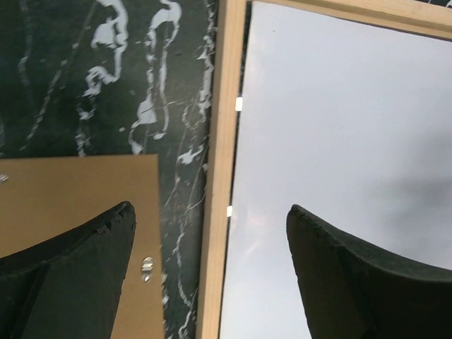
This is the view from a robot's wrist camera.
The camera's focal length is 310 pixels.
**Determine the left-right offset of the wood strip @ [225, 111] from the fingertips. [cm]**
right 1.1

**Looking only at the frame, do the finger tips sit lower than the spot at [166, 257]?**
no

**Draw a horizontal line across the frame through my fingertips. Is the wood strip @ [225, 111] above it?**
yes

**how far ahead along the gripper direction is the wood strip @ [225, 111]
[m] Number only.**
0.114

